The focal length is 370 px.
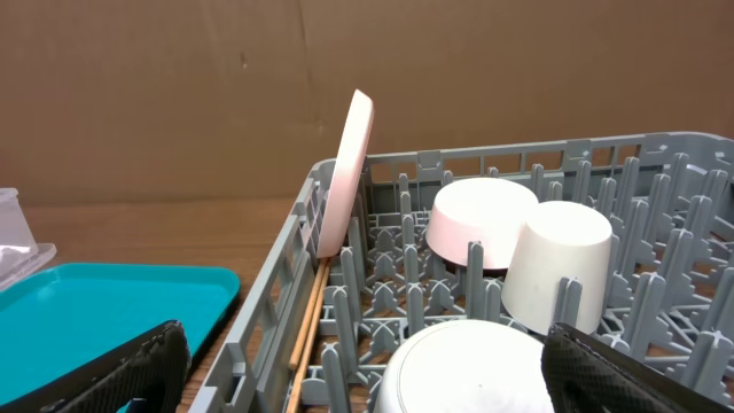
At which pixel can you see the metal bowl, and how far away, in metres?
(470, 367), 0.185 metres

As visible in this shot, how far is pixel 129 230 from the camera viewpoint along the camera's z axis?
611 millimetres

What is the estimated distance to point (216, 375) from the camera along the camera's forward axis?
0.640 feet

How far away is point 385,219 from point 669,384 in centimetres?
45.3

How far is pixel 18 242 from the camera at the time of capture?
20.77 inches

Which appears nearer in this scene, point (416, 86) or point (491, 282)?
point (491, 282)

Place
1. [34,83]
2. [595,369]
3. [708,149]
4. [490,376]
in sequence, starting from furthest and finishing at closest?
[34,83] → [708,149] → [490,376] → [595,369]

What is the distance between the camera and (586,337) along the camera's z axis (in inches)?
3.16

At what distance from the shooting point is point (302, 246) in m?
0.361

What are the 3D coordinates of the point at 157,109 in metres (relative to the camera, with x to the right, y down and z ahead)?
(-0.349, -0.162, 0.626)

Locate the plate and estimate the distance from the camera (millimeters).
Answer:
[349,172], 320 millimeters

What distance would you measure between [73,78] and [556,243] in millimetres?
763

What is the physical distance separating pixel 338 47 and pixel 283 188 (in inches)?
10.01

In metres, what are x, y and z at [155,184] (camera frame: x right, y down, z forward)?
(-0.391, -0.039, 0.694)

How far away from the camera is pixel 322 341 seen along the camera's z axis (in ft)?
1.099

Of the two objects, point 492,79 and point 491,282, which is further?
point 492,79

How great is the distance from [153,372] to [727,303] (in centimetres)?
39.9

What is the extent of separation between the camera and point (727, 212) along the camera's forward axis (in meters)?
0.419

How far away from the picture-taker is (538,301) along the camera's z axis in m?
0.272
